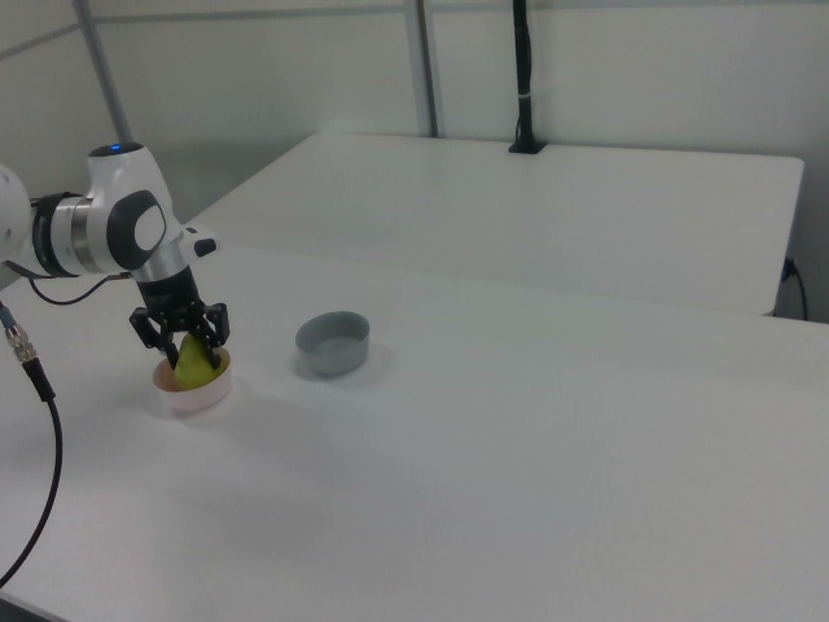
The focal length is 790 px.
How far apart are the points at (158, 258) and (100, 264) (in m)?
0.111
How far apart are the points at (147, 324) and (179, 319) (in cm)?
6.9
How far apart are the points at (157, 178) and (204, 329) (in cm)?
24.3
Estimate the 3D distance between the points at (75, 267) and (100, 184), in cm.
10.6
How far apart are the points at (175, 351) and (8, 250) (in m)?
0.469
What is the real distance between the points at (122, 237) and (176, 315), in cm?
22.3
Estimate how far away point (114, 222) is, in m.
0.935
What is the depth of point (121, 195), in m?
0.961
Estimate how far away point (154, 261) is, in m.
1.056
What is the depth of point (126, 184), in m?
0.974
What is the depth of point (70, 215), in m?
0.942
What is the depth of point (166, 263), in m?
1.065
